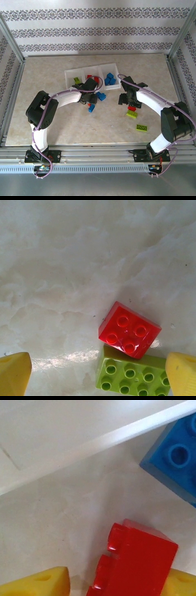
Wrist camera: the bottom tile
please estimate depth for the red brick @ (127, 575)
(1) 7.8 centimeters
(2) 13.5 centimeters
1
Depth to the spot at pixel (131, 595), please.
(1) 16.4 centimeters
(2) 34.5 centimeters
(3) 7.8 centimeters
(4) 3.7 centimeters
3
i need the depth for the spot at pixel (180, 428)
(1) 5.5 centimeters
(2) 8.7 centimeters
2
